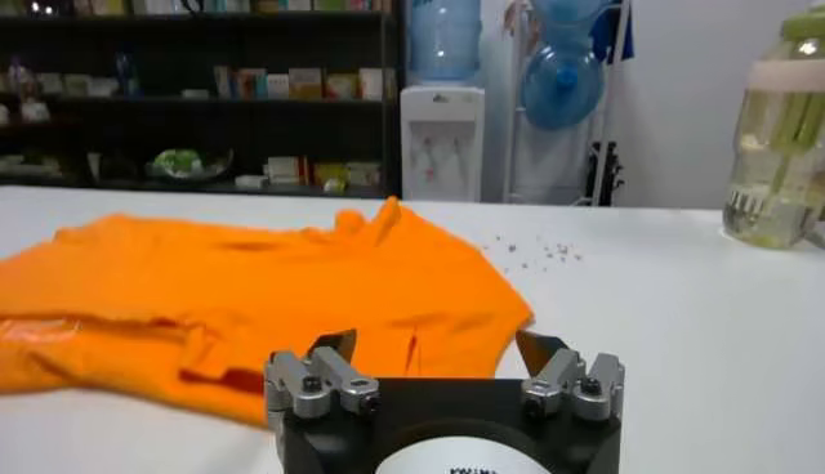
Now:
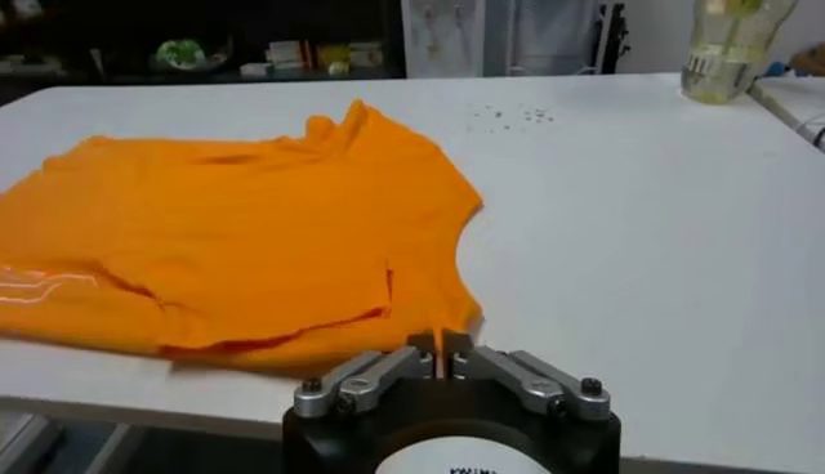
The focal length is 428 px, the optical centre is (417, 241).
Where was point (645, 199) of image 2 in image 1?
[741, 384]
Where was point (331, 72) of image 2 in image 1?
[327, 189]
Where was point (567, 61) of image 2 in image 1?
[564, 191]
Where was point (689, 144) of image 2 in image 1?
[764, 300]
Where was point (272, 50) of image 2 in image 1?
[270, 165]
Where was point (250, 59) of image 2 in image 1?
[247, 172]
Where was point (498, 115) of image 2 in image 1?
[511, 249]
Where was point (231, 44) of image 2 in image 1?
[231, 156]
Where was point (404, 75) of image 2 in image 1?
[400, 195]
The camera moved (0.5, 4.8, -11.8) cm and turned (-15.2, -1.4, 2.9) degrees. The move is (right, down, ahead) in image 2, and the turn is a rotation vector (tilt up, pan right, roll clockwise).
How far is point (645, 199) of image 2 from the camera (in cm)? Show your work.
Match in image 1: (741, 384)
Lens distortion: small
Without the rotation = (741, 384) rotated by (15.2, 1.4, -2.9) degrees = (746, 251)
Parallax in x = 746 - 645 = 101 px
Pixels from centre = 746 - 417 = 329 px
Depth = (focal length * move right - pixels from centre * move ahead) / parallax = (428 * 0.5 - 329 * (-11.8)) / 101 = (214 - (-3882.2)) / 101 = 4096.2 / 101 = 40.6 cm
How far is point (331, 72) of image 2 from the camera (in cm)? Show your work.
Match in image 1: (327, 189)
Lens distortion: small
Without the rotation = (327, 189) rotated by (15.2, 1.4, -2.9) degrees = (326, 72)
Parallax in x = 326 - 331 = -5 px, too small to triangulate
Depth by eye: about 176.6 cm
